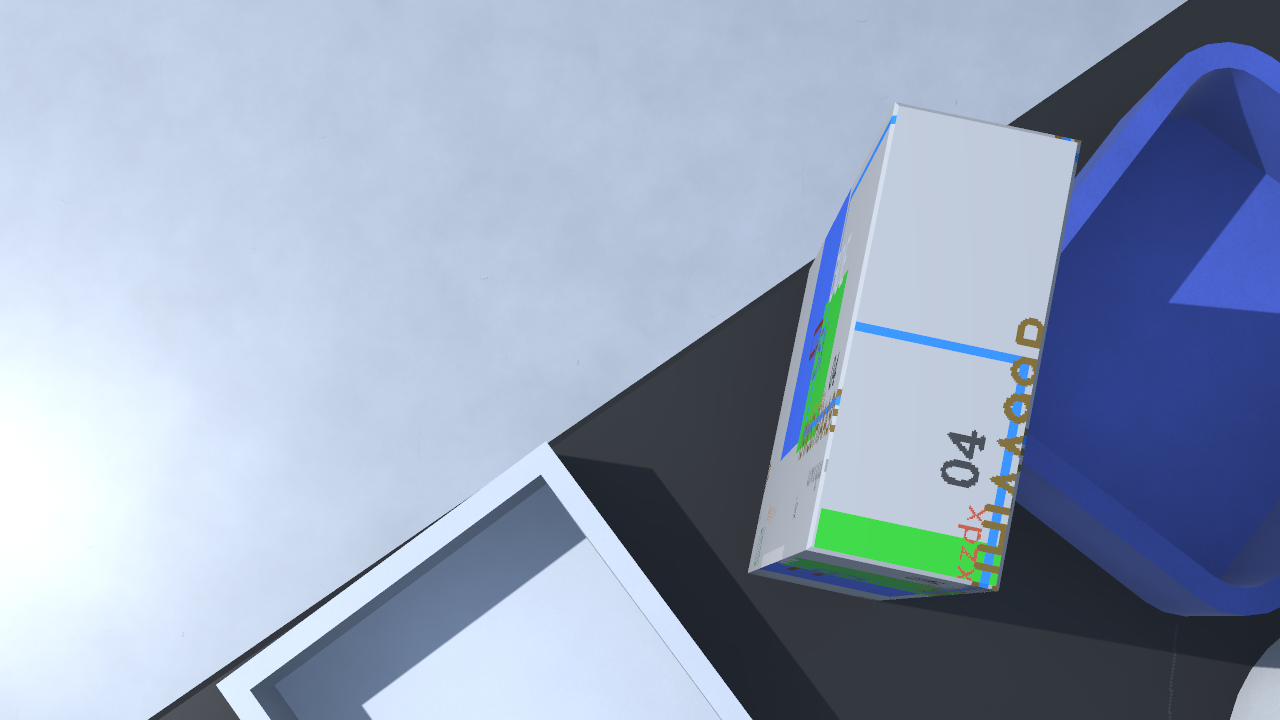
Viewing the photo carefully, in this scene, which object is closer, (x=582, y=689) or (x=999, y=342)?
(x=999, y=342)

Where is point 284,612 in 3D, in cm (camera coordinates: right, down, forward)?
(-22.1, 15.7, 115.1)

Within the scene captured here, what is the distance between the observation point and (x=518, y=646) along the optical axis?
1.679 ft

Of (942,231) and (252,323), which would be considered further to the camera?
(252,323)

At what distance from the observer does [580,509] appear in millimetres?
484

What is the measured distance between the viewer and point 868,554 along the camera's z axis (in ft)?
1.131

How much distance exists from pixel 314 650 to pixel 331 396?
683mm

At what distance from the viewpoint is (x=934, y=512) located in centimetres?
34.6

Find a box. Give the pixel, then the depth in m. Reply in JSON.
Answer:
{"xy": [918, 363], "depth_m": 0.350}

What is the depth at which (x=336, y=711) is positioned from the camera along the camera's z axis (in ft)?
1.670

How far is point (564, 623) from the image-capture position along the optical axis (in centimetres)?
51.3

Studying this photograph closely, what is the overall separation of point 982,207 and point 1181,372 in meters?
0.193

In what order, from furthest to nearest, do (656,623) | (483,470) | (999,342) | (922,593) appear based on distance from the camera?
1. (483,470)
2. (656,623)
3. (922,593)
4. (999,342)

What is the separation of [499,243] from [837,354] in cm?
83.0

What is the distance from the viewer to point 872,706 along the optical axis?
20.20 inches

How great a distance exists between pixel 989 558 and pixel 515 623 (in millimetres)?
199

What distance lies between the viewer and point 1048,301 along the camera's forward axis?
1.154ft

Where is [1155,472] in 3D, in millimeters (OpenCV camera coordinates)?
(145, 32, 519)
